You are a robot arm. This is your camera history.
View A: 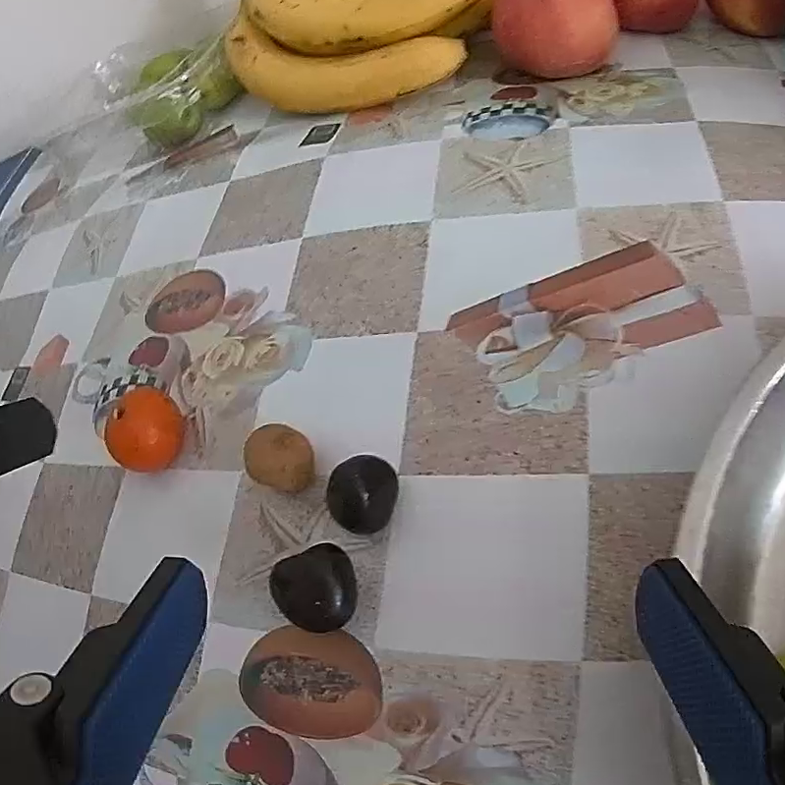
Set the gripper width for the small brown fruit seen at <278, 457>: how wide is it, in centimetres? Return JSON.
{"value_cm": 2.7}
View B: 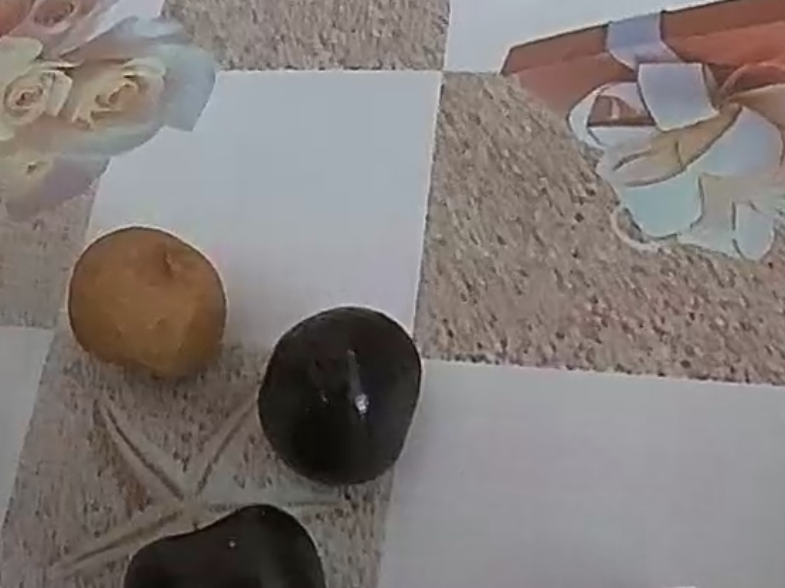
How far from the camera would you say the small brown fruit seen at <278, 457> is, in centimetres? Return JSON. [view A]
{"value_cm": 21.1}
